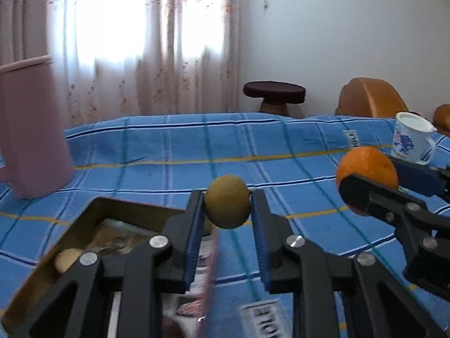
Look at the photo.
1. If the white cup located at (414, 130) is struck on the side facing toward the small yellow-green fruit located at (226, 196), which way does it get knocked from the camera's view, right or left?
right
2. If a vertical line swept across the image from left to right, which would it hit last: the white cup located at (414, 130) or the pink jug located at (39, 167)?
the white cup
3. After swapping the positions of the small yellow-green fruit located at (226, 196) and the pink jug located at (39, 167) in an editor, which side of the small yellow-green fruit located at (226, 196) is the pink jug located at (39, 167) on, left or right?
right
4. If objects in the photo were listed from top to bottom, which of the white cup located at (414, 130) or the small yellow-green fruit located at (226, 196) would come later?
the small yellow-green fruit
